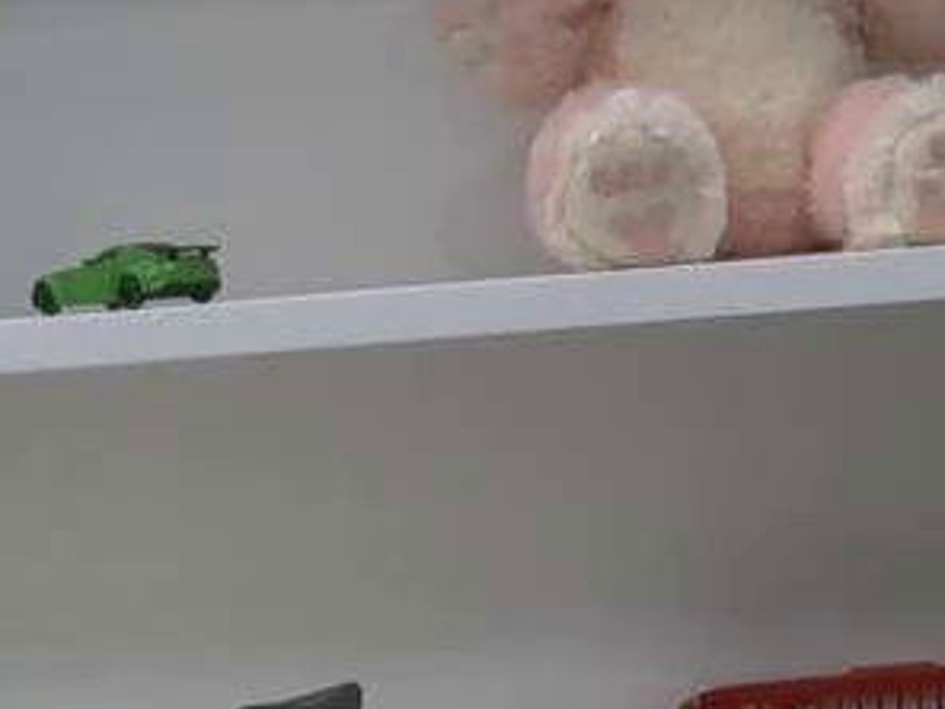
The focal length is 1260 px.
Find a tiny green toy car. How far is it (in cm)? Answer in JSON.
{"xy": [129, 276], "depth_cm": 47.1}
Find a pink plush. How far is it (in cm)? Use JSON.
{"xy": [710, 49], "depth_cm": 50.8}
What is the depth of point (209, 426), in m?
0.676
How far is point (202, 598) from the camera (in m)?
0.687
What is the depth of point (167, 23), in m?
0.647
